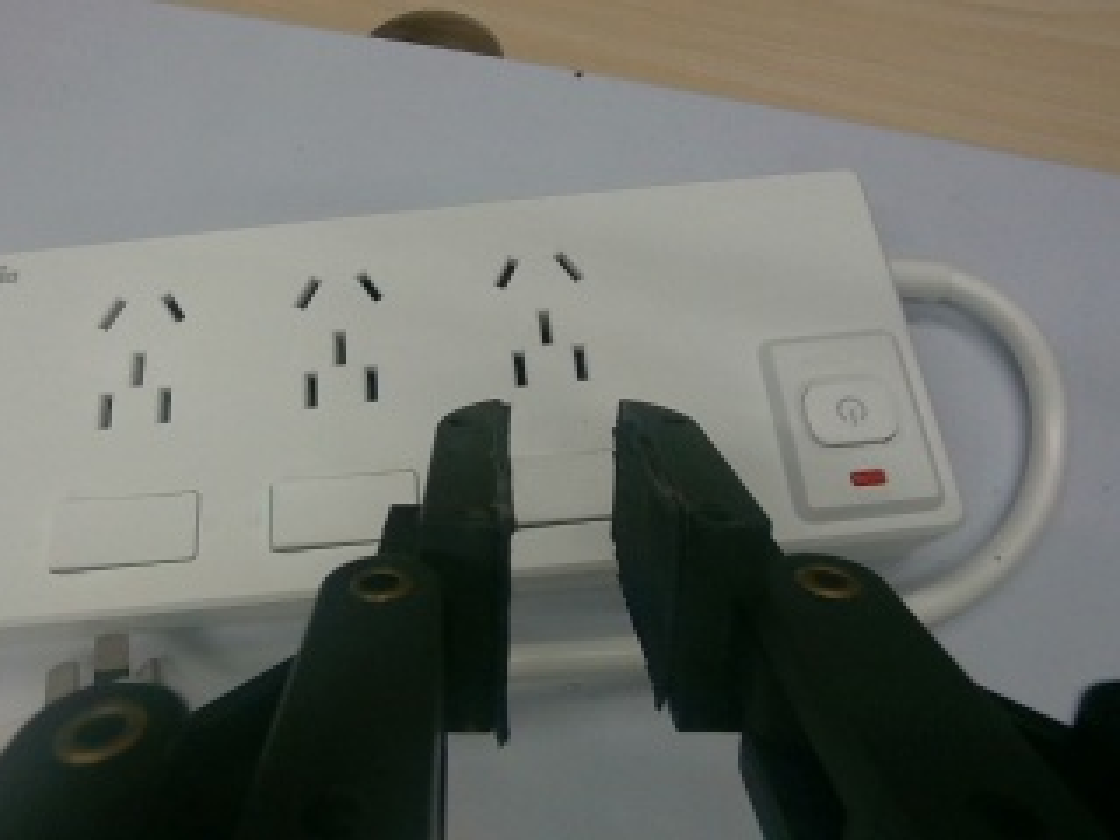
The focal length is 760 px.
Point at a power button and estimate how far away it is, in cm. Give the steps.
Position in the image: (852, 411)
Endpoints: (806, 417), (893, 407)
Size in the image = √((893 − 806)² + (417 − 407)²) = 88 px
True size ≈ 1.8 cm
Depth = focal length × true size ÷ size in the image = 760 × 1.8 ÷ 88 = 15.5 cm
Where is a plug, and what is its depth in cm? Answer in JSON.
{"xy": [106, 663], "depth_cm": 15.1}
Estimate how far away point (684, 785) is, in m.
0.154
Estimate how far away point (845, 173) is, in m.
0.175
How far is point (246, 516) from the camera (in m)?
0.151
